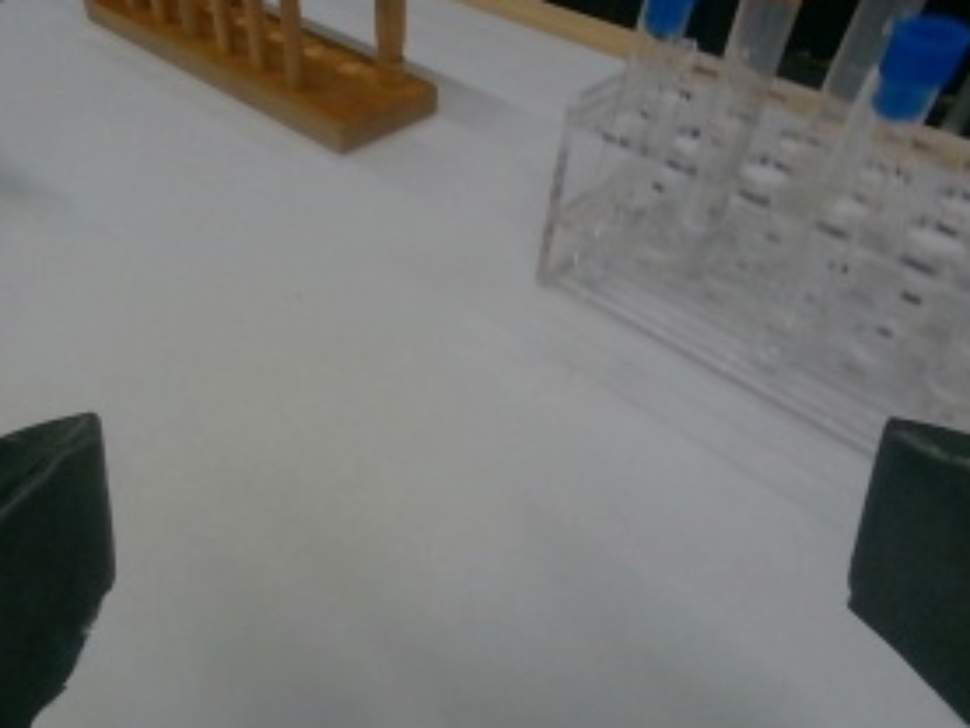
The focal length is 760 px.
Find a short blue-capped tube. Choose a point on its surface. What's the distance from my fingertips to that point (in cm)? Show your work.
Where the fingertips would meet: at (461, 442), depth ~ 11.2 cm
Short blue-capped tube: at (929, 40), depth ~ 17.7 cm
Ahead = object depth - fingertip depth = 17.7 - 11.2 = 6.5 cm
Right of the fingertips ~ 11.5 cm
Down from the fingertips ~ -9.0 cm
Straight-line distance = sqrt(ahead**2 + right**2 + down**2) = sqrt(6.5**2 + 11.5**2 + (-9.0)**2) = 16.0 cm
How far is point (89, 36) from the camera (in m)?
0.461
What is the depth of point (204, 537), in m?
0.213
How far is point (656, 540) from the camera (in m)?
0.216
